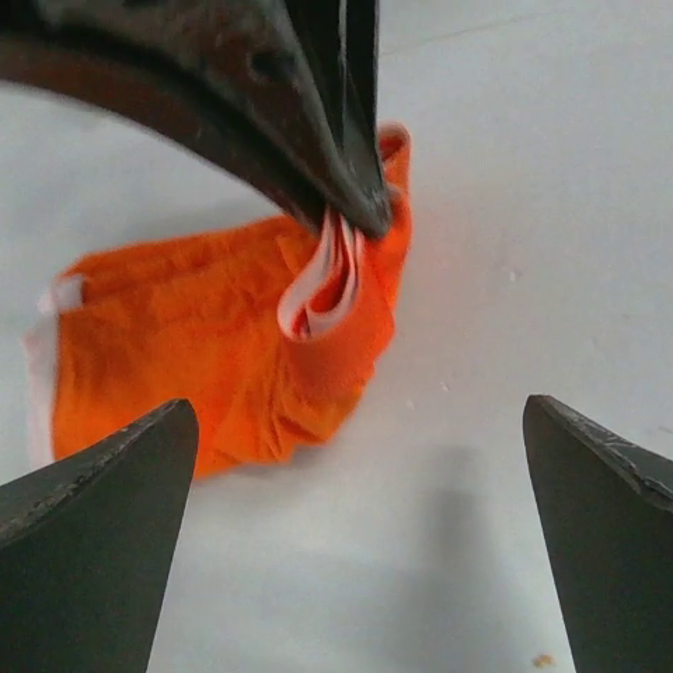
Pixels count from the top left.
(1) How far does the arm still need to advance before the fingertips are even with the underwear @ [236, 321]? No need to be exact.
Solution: About 7 cm.
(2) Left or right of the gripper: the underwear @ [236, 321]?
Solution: For the underwear @ [236, 321], it's left.
